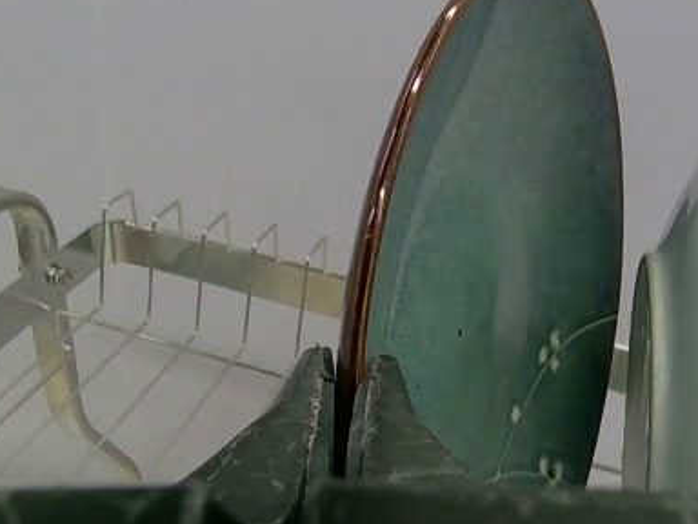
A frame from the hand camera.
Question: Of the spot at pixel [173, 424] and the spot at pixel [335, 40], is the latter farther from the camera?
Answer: no

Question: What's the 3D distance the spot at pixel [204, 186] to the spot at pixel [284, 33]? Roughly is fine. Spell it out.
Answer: twelve centimetres

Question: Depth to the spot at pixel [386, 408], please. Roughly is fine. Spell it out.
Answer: eleven centimetres

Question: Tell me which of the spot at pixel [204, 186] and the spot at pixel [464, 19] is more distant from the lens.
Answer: the spot at pixel [204, 186]

